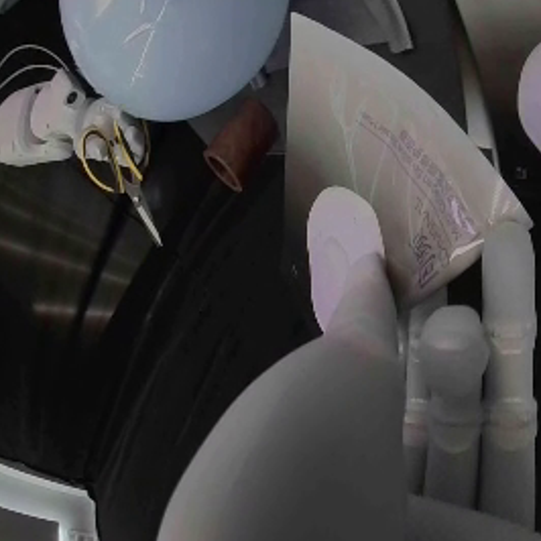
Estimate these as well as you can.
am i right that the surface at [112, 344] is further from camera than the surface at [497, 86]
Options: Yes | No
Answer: Yes
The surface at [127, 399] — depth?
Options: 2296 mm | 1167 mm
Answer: 1167 mm
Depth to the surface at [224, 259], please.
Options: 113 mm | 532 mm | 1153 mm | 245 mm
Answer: 1153 mm
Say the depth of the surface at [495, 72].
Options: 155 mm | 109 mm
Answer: 155 mm
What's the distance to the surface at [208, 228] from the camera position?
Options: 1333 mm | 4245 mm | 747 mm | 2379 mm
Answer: 1333 mm
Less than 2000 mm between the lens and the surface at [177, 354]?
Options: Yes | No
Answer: Yes
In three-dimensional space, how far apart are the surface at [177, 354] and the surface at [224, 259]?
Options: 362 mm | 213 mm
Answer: 362 mm
